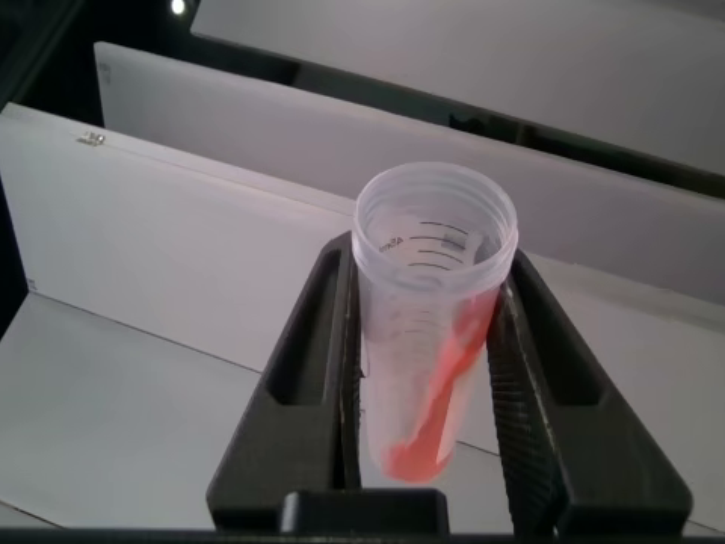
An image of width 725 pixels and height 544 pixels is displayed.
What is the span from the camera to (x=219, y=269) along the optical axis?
3.027 ft

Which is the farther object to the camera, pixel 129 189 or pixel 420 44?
pixel 420 44

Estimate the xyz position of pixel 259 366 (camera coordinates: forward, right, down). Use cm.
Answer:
(105.1, -22.1, 20.2)

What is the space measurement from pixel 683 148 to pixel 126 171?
1.348 meters

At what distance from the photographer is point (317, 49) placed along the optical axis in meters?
1.413

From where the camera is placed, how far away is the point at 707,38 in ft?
4.225

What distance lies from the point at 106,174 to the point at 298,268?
0.384m

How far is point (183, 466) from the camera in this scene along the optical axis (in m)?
1.005

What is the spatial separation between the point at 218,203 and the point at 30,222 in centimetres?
48.1

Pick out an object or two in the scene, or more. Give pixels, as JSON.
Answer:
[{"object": "red-pigment test tube", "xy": [429, 333]}]

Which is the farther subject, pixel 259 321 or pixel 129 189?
pixel 259 321

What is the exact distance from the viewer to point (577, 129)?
131.8cm

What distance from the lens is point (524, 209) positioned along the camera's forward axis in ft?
3.215

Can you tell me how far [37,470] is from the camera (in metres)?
1.029

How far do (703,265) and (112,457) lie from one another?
1253 mm

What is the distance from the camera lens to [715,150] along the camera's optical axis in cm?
126.5

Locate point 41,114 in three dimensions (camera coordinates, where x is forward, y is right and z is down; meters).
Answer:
(0.903, -0.592, -0.292)

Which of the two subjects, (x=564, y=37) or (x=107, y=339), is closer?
(x=107, y=339)
